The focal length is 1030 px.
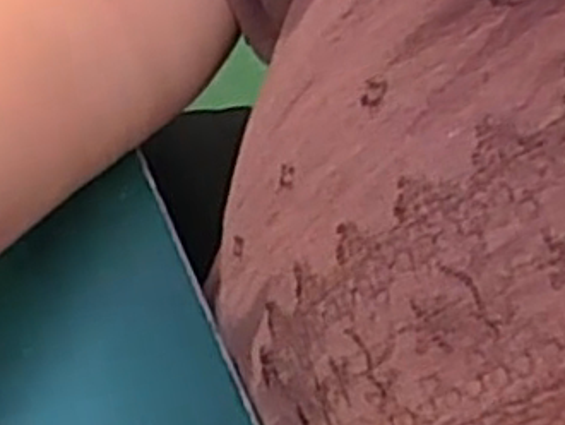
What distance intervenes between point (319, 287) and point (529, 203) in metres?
0.055

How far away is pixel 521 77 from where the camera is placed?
8.14 inches

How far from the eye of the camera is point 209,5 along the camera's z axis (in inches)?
12.35

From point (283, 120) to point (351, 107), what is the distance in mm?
28

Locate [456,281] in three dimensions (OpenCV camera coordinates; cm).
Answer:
(3.4, 1.4, 21.1)

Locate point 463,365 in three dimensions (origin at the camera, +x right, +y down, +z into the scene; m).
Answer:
(0.036, 0.031, 0.212)

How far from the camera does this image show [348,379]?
0.759 ft

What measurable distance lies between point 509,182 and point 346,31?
0.183ft

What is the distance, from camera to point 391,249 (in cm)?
22.0

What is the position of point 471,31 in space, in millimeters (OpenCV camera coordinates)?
(37, -36, 213)

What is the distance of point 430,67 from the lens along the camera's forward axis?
217mm

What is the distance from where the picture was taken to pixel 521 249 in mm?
204

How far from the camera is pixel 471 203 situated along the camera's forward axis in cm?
20.9

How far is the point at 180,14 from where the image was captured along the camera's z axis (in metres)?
0.306

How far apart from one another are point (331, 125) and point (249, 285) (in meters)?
0.053

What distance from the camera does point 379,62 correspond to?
22.7 cm

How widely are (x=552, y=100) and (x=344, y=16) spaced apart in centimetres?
5.6
